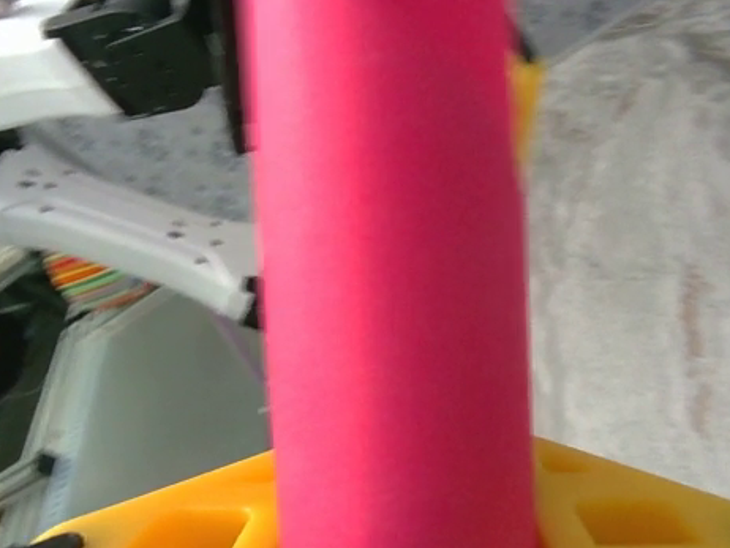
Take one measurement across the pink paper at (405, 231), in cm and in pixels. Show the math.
Physical span ≈ 2.5 cm
Opposite edges: (261, 241), (521, 224)
Span in pixels = √((521 − 261)² + (241 − 224)²) = 261 px
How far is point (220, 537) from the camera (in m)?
0.07
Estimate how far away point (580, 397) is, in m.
0.43
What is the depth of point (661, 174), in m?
0.50
